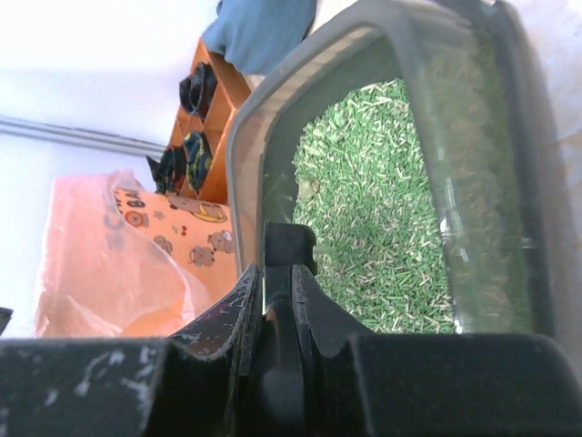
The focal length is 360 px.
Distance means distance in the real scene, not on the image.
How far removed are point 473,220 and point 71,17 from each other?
0.712 m

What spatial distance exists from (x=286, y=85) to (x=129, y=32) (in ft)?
1.708

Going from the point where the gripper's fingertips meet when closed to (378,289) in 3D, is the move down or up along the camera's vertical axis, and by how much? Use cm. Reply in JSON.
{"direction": "down", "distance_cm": 3.0}

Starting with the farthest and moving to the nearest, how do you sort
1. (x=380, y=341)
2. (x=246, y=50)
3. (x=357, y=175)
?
1. (x=246, y=50)
2. (x=357, y=175)
3. (x=380, y=341)

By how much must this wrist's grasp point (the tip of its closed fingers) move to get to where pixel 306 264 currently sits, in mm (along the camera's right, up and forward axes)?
(12, -1, 30)

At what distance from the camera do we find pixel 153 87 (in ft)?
2.528

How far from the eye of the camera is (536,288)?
14.9 cm

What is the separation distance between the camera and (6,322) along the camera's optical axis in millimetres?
276

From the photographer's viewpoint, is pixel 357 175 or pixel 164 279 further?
pixel 164 279

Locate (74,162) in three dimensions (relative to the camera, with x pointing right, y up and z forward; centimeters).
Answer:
(-53.4, 14.5, 86.9)

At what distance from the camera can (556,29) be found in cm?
20.9

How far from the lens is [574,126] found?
19.7cm

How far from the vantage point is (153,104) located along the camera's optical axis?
0.820 meters

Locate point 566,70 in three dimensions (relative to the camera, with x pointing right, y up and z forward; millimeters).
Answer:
(158, 87, 203)

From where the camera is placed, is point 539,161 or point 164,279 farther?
point 164,279

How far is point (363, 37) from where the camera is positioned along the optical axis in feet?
0.693

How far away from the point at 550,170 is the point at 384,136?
12.1cm

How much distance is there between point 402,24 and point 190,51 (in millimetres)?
623

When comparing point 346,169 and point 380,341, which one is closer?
point 380,341

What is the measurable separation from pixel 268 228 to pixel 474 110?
4.33 inches

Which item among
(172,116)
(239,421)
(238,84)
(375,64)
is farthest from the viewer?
(172,116)

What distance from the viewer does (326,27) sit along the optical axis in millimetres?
208

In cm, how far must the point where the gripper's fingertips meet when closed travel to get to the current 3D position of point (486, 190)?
9.4

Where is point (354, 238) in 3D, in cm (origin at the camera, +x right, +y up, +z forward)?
(5.4, -1.4, 30.4)

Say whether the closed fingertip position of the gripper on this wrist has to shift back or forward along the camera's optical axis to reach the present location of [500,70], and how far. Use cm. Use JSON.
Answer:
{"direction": "forward", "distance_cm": 2.0}

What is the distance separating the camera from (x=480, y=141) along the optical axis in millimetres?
157

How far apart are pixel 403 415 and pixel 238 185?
0.309m
